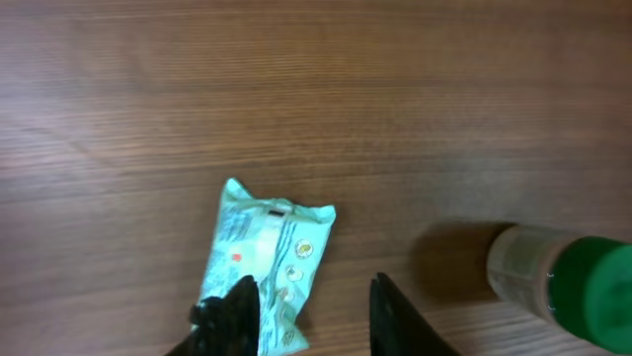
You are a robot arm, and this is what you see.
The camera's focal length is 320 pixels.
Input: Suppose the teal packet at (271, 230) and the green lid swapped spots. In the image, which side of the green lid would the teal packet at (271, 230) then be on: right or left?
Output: right
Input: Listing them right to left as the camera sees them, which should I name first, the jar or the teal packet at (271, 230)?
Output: the jar
